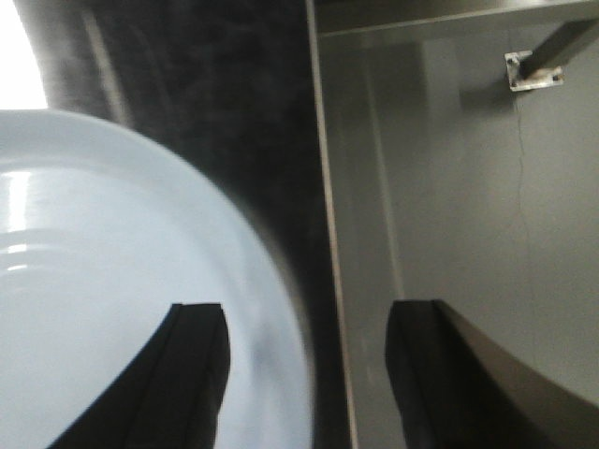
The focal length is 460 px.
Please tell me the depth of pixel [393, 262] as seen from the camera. 0.947 metres.
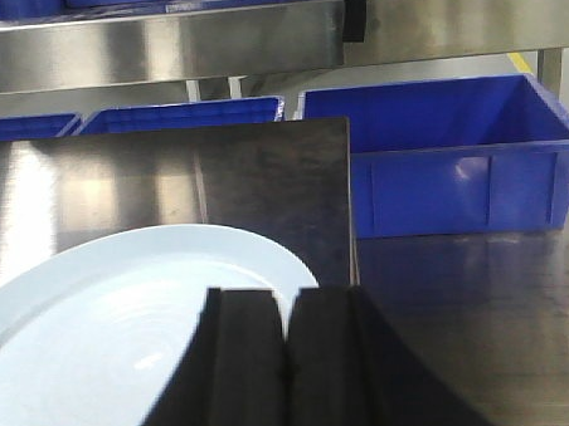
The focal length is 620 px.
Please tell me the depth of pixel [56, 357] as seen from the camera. 0.313 metres.
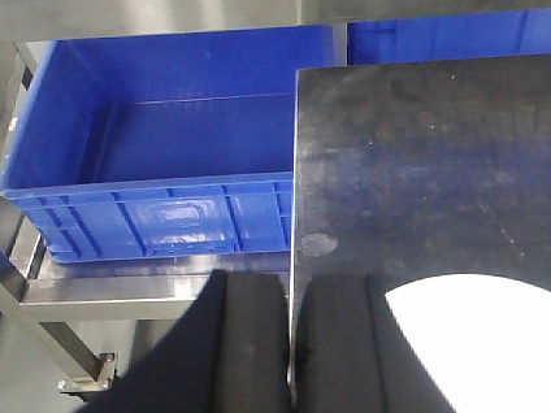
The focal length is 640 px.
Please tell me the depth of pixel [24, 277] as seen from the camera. 0.918 metres.
